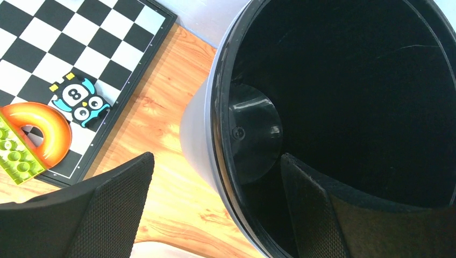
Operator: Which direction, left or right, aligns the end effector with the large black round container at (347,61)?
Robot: Right.
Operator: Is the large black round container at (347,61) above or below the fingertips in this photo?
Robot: Above.
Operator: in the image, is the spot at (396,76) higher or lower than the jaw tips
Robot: Higher.
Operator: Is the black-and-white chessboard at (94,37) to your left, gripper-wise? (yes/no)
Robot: Yes.
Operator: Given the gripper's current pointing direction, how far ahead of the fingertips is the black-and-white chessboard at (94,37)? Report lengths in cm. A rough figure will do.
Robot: 24 cm.
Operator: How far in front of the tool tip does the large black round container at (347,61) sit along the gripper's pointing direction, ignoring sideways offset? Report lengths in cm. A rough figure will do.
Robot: 14 cm.
